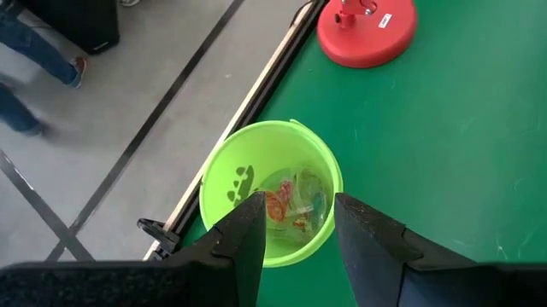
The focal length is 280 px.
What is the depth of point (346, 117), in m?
0.40
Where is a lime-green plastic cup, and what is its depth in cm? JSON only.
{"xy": [274, 145], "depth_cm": 34.4}
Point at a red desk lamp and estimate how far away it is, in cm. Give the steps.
Pixel: (365, 26)
Opposite edges: (318, 34), (413, 34)
Size in the image = 413 - 318 = 95 px
Actual size: about 13.8 cm
Depth = focal length * actual size / size in the image = 280 * 13.8 / 95 = 40.7 cm
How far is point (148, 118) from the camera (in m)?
1.65
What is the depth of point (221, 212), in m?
0.32
